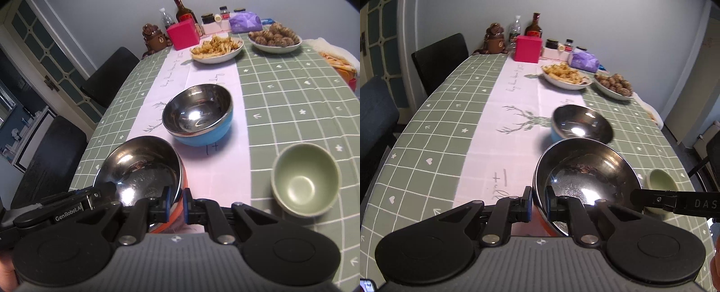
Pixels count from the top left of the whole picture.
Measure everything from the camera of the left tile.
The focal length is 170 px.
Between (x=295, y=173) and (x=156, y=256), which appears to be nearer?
(x=156, y=256)

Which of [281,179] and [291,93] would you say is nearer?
[281,179]

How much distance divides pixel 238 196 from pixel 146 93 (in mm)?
444

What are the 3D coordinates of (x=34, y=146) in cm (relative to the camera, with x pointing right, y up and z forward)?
(-149.1, 4.9, 128.9)

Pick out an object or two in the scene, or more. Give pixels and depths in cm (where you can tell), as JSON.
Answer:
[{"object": "small green bowl", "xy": [305, 180], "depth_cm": 19.1}, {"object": "orange-sided steel bowl", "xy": [143, 171]}, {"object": "blue-sided steel bowl", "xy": [197, 114], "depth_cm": 31.2}]

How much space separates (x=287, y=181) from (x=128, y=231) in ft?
0.75

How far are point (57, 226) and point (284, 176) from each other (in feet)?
0.80

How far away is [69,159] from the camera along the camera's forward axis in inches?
21.17

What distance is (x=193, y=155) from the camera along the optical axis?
12.23 inches

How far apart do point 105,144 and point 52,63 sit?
4.991 ft

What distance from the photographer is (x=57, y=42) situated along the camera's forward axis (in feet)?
2.75

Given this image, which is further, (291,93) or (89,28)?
(89,28)

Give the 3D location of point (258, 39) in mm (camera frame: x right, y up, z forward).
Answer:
(246, 339, 382)

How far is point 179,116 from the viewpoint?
0.32 meters

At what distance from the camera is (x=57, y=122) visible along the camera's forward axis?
1.695ft

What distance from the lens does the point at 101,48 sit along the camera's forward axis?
3.059 ft

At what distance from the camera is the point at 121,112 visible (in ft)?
1.75

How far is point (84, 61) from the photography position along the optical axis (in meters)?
1.02
